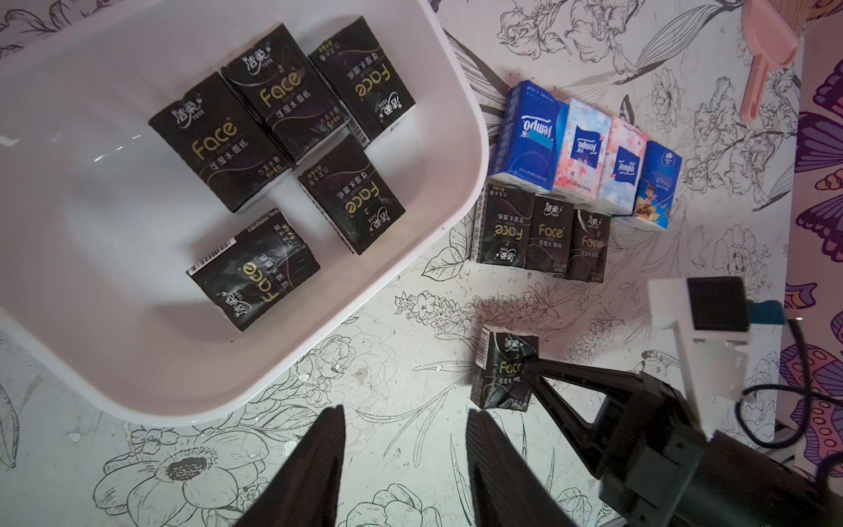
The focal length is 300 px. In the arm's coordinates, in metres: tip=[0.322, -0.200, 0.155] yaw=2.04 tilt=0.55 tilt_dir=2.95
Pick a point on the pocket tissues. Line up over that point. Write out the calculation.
Pocket tissues: pixel (274, 106)
Spot straight below the gripper: (342, 320)
Gap right in the picture ≈ -0.044 m
Gap up in the picture ≈ 0.134 m
Picture right, in the arm's axes = (cos(yaw), sin(yaw)) = (cos(2.04), sin(2.04)) = (-0.452, 0.892)
Picture up, in the arm's axes = (-sin(yaw), cos(yaw)) = (-0.892, -0.452)
Move = gap right × picture right + gap up × picture up = -0.044 × (-0.452, 0.892) + 0.134 × (-0.892, -0.452) = (-0.100, -0.100) m
New position = tip + move = (0.322, -0.200) + (-0.100, -0.100) = (0.222, -0.300) m
Length of the move = √((-0.100)² + (-0.100)²) = 0.141 m
Lined up before the move (within 0.02 m)? 0.141 ≥ 0.02, so no
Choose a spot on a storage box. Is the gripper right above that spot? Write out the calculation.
Storage box: pixel (91, 206)
Spot straight below the gripper: (342, 320)
Gap right in the picture ≈ -0.145 m
Gap up in the picture ≈ 0.078 m
Picture right, in the arm's axes = (cos(yaw), sin(yaw)) = (cos(2.04), sin(2.04)) = (-0.452, 0.892)
Picture up, in the arm's axes = (-sin(yaw), cos(yaw)) = (-0.892, -0.452)
Move = gap right × picture right + gap up × picture up = -0.145 × (-0.452, 0.892) + 0.078 × (-0.892, -0.452) = (-0.004, -0.165) m
New position = tip + move = (0.322, -0.200) + (-0.004, -0.165) = (0.318, -0.365) m
Length of the move = √((-0.004)² + (-0.165)²) = 0.165 m
Lined up (within 0.02 m)? 0.165 ≥ 0.02, so no
